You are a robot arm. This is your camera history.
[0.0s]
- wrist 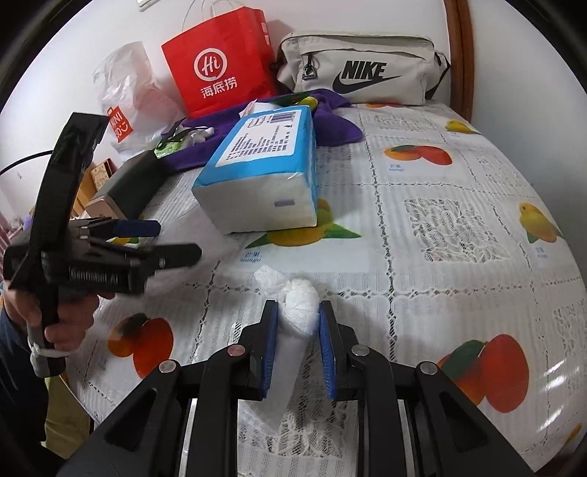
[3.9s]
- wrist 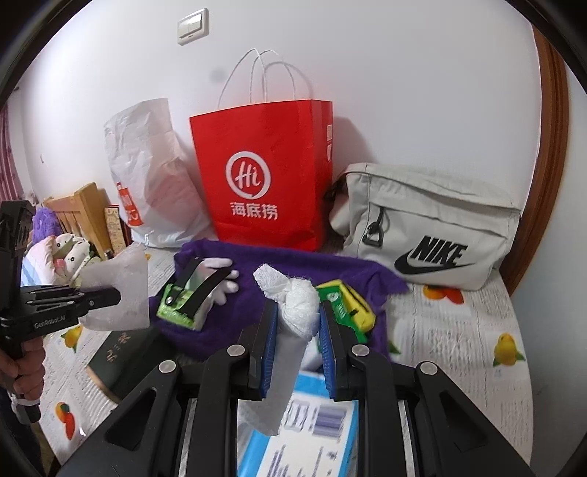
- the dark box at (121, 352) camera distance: 192 mm
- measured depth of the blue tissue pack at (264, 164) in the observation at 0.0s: 149 mm
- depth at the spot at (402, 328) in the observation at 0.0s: 115 mm
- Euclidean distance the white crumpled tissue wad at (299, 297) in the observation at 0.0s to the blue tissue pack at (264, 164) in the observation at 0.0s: 94 mm
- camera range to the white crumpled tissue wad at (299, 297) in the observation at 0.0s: 115 mm
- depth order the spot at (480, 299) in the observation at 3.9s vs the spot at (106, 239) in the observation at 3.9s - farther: the spot at (106, 239) in the observation at 3.9s
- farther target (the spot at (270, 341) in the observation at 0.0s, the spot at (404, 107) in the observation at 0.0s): the spot at (404, 107) in the observation at 0.0s
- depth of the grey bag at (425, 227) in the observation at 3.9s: 297 mm
